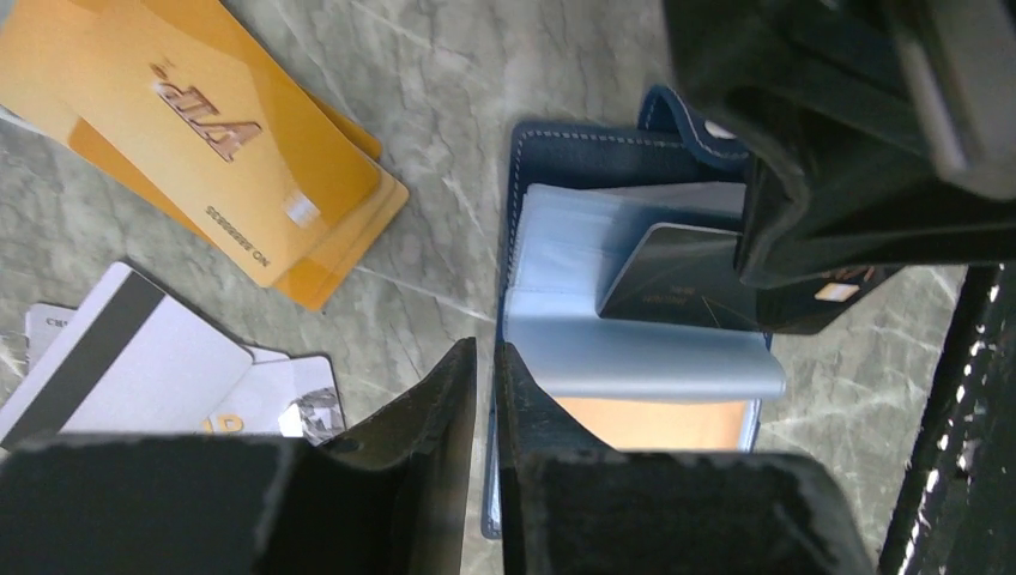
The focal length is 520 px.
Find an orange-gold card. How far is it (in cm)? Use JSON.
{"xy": [177, 89], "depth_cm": 15.4}
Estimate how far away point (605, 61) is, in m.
0.163
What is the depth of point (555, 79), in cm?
16.3
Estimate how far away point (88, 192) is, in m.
0.163
